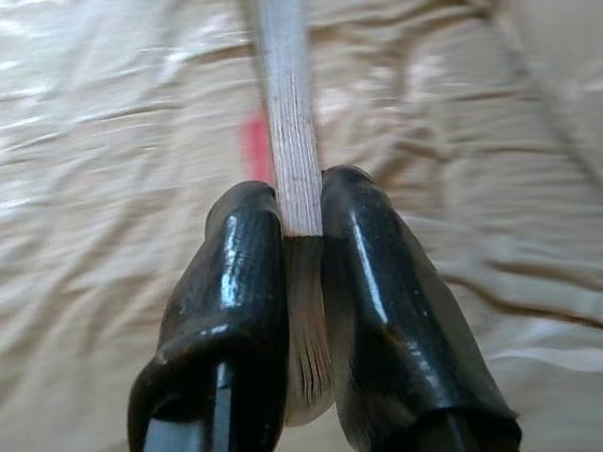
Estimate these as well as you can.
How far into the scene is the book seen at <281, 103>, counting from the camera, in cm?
9.1 cm from the camera.
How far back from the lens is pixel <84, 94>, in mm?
559 mm from the camera.
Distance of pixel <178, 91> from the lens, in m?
Estimated at 0.542 m.
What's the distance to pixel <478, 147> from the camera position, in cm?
I'd say 45.1 cm.
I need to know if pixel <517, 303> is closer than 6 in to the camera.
nope
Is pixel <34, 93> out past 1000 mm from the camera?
nope
